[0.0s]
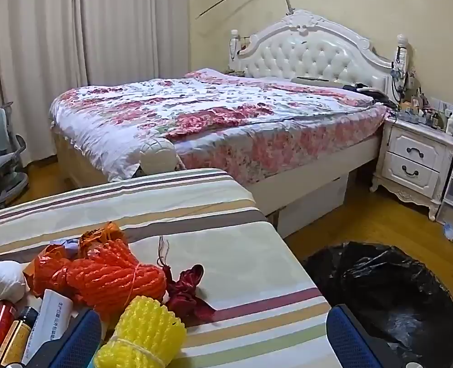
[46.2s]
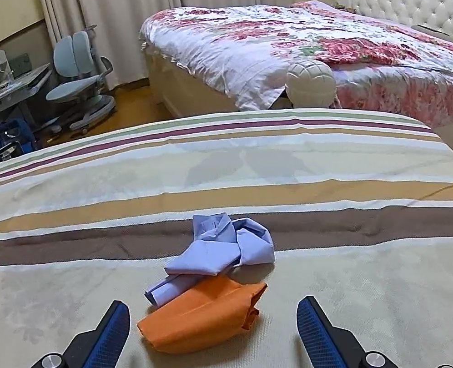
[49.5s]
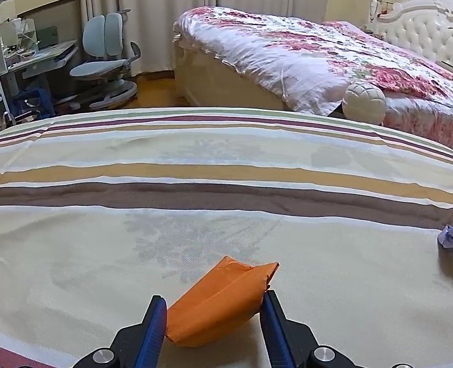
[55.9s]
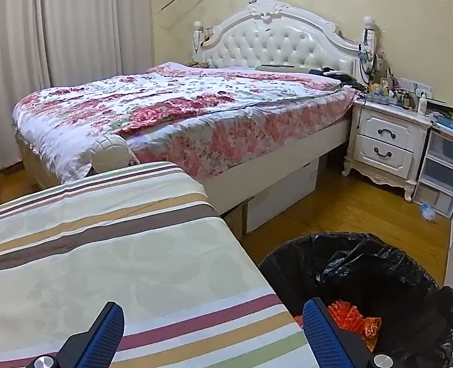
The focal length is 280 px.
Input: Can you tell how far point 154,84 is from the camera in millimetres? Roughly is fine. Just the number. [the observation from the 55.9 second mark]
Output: 1551
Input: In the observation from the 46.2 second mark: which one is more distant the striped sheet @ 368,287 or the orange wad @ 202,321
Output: striped sheet
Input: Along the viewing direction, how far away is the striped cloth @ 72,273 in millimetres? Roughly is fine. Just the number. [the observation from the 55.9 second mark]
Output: 222
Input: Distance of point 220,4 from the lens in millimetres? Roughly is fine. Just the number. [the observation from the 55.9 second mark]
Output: 2510
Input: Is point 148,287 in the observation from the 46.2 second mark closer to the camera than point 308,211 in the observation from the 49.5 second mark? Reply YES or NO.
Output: YES
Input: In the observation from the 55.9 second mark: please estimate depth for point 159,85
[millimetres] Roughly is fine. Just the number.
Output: 1495
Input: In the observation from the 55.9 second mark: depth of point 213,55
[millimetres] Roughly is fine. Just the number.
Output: 2716
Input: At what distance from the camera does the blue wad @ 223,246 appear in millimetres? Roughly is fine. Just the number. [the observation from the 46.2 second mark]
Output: 137
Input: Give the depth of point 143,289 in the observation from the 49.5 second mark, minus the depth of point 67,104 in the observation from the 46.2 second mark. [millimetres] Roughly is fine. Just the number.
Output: -2067
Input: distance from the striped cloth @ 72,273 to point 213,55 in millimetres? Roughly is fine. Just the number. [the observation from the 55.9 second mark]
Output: 2878
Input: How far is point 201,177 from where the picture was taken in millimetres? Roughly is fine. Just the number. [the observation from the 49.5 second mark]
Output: 224
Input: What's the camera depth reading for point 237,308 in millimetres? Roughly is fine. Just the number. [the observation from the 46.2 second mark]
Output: 106
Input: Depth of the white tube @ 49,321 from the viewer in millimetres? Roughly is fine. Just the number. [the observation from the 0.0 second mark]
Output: 172
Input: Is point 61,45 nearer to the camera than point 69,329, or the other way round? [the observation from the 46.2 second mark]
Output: point 69,329
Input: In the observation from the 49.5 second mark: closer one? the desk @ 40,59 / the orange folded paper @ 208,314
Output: orange folded paper
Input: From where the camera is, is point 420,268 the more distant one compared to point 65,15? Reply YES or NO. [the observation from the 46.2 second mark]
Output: NO
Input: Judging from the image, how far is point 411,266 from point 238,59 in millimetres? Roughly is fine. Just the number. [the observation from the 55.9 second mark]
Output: 2572
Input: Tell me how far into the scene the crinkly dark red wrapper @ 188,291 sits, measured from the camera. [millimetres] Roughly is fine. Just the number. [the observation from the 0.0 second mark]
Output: 220
